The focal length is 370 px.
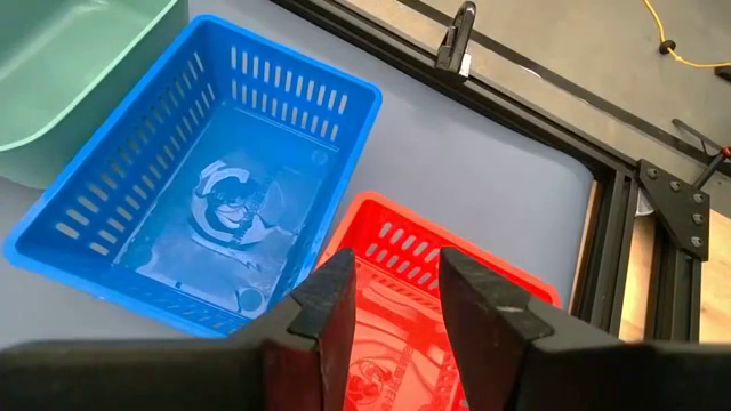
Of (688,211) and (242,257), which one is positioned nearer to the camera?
(242,257)

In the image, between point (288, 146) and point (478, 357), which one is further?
point (288, 146)

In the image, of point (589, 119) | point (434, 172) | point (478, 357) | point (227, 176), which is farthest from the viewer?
point (589, 119)

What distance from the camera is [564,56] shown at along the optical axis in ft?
5.626

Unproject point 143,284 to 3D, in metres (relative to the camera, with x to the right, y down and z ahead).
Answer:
(-0.107, 0.039, 0.178)

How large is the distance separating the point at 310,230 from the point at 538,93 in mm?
1660

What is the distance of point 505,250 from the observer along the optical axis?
0.827 ft

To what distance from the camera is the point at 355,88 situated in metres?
0.209

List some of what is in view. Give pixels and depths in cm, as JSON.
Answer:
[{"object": "blue basket", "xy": [171, 206], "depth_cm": 21.3}, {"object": "red basket", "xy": [407, 299], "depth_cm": 22.0}]

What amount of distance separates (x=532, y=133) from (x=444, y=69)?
8.7 centimetres

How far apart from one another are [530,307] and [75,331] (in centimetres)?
21.1

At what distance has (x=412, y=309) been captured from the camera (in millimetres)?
219

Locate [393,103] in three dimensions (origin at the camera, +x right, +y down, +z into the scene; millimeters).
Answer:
(22, -76, 281)

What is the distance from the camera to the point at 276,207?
0.743 feet

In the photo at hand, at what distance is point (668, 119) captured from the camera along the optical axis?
1683 millimetres

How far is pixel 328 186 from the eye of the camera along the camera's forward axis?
22.8cm

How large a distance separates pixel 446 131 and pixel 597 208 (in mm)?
129

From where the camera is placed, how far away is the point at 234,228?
216mm
